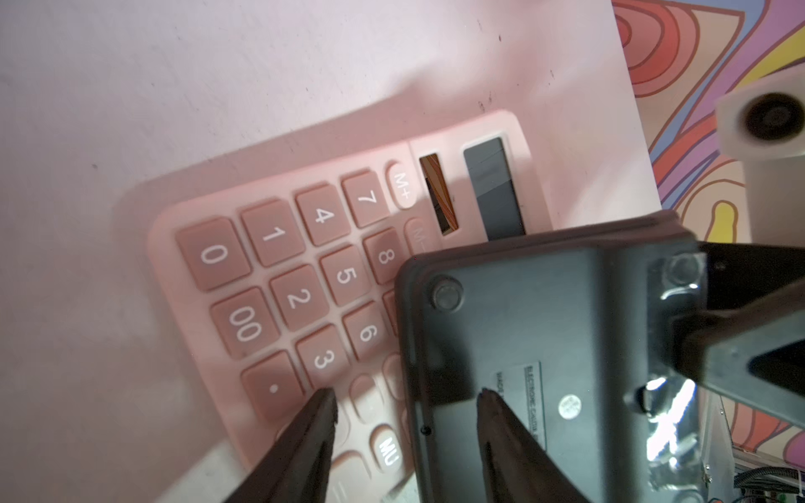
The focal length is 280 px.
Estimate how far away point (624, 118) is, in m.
0.339
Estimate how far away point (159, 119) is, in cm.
8.7
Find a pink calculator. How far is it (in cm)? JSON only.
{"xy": [278, 257], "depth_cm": 9.2}
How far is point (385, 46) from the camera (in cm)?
13.7
